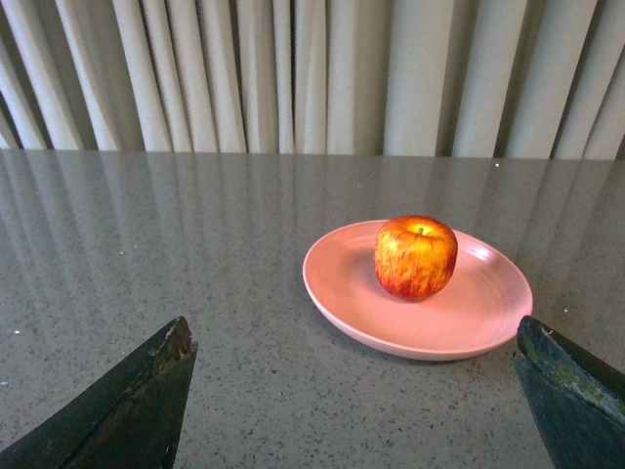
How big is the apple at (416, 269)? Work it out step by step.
Physical span ~ 7.4 cm
Edge pixels: (416, 215), (416, 300)
Span in the image = 300 - 215 = 85 px
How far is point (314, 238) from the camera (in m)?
0.448
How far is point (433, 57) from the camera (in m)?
0.626
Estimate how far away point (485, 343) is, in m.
0.267
